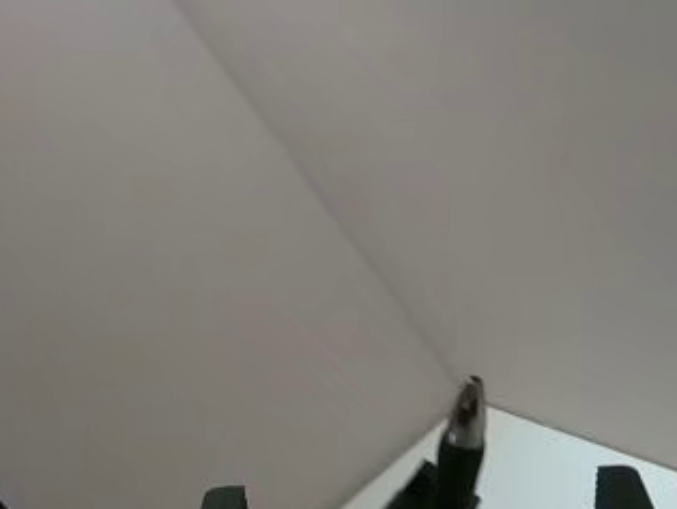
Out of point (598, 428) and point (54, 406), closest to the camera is point (598, 428).
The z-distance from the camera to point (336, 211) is 35.9in.
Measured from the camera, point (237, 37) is 31.6in away.
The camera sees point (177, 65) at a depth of 35.5in.
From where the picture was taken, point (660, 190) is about 14.6in away.
